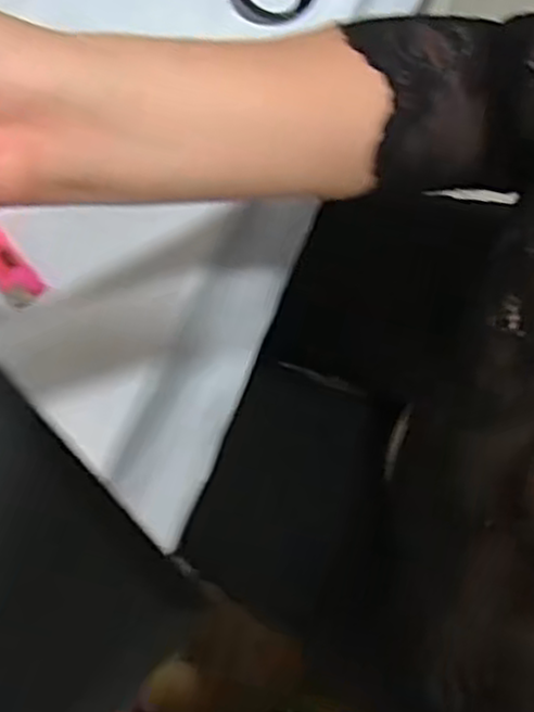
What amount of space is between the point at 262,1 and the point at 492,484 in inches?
14.52

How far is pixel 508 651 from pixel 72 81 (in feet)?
0.762

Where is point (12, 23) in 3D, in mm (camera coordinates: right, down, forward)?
(-80, -105, 249)

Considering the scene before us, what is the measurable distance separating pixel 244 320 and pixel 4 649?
1.255 feet

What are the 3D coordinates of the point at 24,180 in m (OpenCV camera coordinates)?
(-0.076, -0.057, 0.260)

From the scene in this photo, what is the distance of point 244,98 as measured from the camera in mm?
285

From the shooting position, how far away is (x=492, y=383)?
32.5cm

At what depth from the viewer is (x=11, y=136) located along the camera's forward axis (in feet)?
0.819

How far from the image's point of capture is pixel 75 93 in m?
0.251

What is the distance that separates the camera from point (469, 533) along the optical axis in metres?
0.317

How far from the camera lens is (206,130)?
279 millimetres

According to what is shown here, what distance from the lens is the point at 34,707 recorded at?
19.4 cm

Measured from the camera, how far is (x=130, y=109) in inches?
10.32

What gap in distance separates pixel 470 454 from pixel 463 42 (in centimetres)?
18.5

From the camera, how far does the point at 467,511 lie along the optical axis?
32.3cm

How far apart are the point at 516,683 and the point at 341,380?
41.5cm

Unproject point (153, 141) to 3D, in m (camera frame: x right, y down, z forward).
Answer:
(-0.039, -0.074, 0.272)

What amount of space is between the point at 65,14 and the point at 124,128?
348mm
